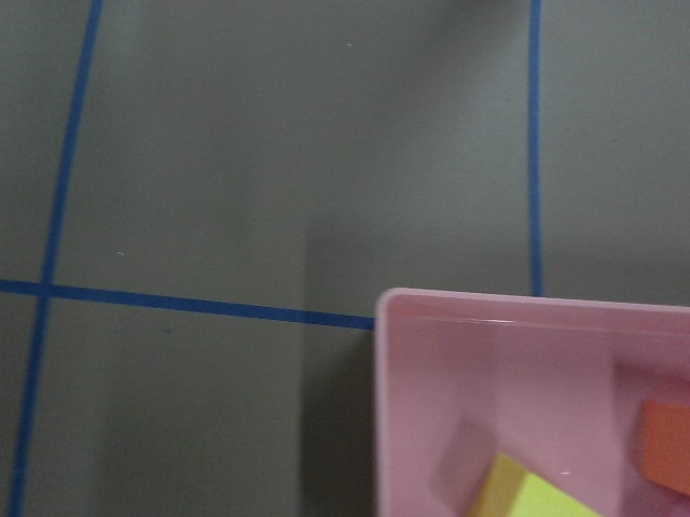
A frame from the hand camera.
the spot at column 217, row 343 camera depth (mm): 399
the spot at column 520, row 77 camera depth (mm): 455
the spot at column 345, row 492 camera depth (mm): 385
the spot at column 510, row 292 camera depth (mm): 422
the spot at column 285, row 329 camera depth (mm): 404
